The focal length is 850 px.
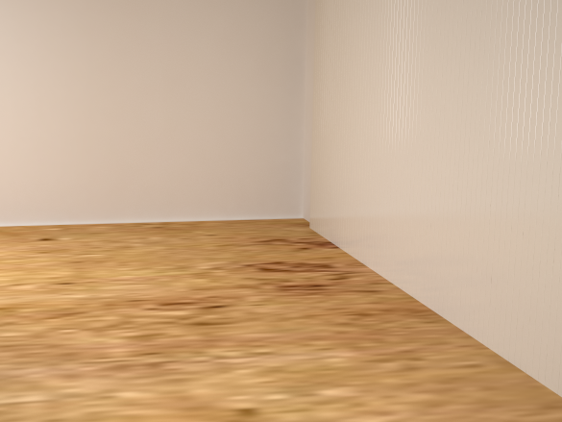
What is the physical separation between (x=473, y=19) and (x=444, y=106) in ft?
1.72

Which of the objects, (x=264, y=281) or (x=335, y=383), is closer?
(x=335, y=383)

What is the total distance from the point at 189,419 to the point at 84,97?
168 inches

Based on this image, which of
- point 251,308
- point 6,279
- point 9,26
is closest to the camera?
point 251,308

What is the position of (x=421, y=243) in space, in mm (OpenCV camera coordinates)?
(811, 189, 4997)

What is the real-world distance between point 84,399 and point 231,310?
141cm

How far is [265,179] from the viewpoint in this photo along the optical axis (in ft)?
24.6

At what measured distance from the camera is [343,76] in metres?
6.24

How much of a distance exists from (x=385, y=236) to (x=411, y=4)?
1471 millimetres

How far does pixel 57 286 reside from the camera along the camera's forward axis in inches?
203

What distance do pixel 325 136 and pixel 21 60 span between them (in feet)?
8.34

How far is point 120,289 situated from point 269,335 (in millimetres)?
1210

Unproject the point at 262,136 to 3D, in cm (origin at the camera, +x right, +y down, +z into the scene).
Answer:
(-16, -65, 742)

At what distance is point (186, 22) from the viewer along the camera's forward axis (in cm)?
708

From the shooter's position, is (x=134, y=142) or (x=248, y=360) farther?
(x=134, y=142)

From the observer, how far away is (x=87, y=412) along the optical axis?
334 cm

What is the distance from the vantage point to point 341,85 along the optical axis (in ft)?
20.6

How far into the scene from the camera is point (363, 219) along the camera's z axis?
592 cm

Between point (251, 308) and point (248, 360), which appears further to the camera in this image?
point (251, 308)

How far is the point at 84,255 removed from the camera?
5.99 meters

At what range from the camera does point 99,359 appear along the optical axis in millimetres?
3936

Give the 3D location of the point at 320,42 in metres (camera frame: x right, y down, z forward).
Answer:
(0.31, -1.34, 6.76)

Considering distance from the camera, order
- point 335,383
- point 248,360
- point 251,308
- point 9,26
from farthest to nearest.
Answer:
point 9,26
point 251,308
point 248,360
point 335,383
